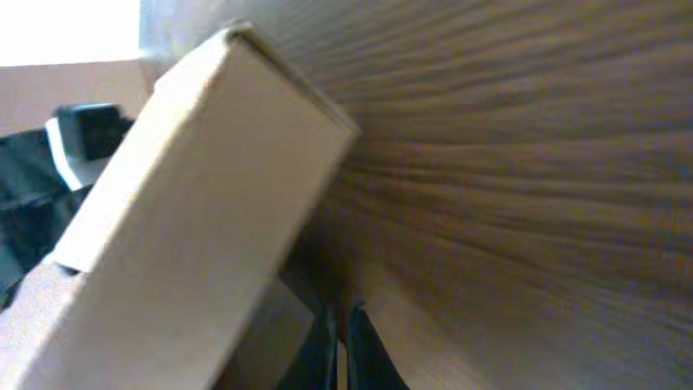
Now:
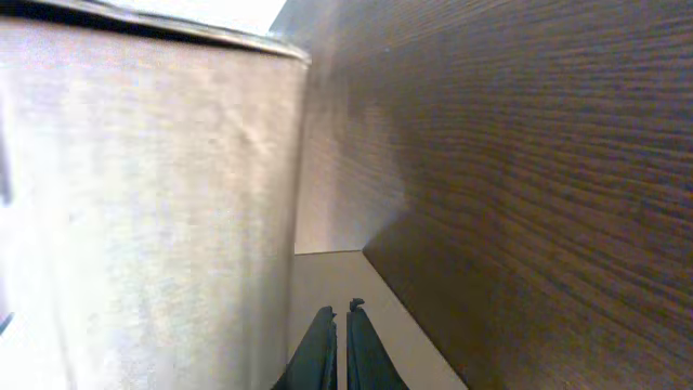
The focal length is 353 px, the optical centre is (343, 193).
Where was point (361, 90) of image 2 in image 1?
hidden
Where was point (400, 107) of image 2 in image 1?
hidden
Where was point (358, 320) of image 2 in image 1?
on the gripper
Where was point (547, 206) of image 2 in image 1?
hidden
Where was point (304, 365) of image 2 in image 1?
on the gripper
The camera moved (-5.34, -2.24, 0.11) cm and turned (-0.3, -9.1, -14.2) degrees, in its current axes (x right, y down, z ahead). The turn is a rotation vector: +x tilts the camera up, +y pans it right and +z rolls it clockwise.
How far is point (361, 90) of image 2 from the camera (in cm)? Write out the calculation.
Same point in image 1: hidden, so can't triangulate
Estimated depth ≈ 28.6 cm
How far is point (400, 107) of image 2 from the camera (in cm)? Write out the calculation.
Same point in image 1: hidden, so can't triangulate
Estimated depth ≈ 22.5 cm
